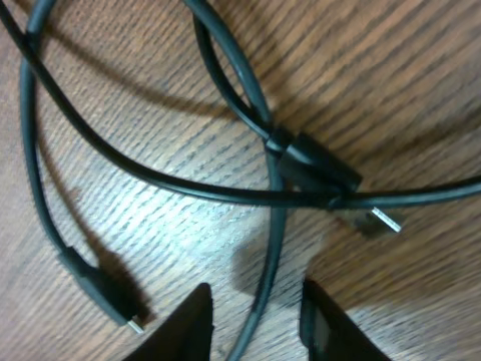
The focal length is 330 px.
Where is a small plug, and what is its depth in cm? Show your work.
Position in the image: (111, 297)
Endpoints: (65, 250), (141, 327)
Size in the image = √((141 − 65)² + (327 − 250)²) = 108 px
True size ≈ 4.0 cm
Distance = focal length × true size ÷ size in the image = 330 × 4.0 ÷ 108 = 12.2 cm
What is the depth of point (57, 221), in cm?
12.1
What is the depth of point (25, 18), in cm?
10.0
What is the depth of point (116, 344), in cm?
13.1
